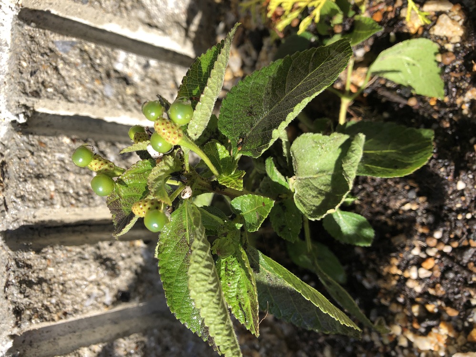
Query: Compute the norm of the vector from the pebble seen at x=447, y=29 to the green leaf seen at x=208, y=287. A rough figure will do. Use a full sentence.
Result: The pebble seen at x=447, y=29 and the green leaf seen at x=208, y=287 sit about 143 millimetres from each other.
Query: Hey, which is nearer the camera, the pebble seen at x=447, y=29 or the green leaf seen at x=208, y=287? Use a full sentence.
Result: Looking at the pebble seen at x=447, y=29 and the green leaf seen at x=208, y=287, the camera sits closer to the green leaf.
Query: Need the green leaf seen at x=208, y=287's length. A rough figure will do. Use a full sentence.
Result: Physically, the green leaf seen at x=208, y=287 is about 45 millimetres in length.
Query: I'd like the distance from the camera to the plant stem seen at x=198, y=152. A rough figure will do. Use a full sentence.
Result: The depth at the plant stem seen at x=198, y=152 is 173 millimetres.
